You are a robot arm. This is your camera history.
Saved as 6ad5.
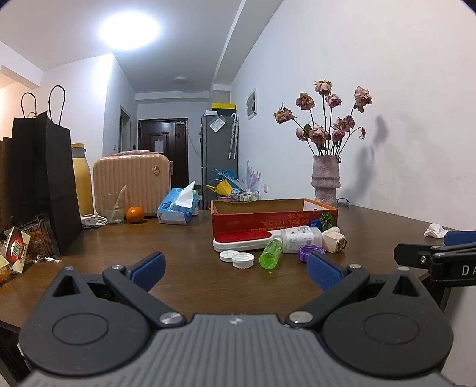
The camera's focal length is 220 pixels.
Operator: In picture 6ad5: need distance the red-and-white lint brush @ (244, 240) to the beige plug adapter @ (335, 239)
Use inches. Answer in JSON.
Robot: {"estimate_in": 7.5}
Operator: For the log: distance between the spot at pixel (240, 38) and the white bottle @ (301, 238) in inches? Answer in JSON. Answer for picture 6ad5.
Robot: {"estimate_in": 109.5}
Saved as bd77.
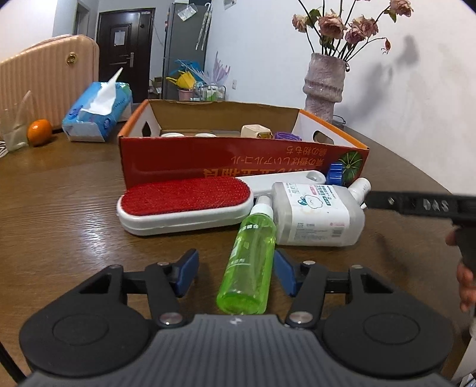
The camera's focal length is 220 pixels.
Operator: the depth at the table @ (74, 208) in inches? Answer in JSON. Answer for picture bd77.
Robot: {"estimate_in": 8.0}
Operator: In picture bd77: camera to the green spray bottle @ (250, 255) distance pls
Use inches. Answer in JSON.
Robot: {"estimate_in": 5.6}
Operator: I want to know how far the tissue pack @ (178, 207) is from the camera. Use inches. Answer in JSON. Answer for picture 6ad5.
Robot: {"estimate_in": 26.5}
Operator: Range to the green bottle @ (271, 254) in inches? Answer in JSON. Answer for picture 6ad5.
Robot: {"estimate_in": 14.9}
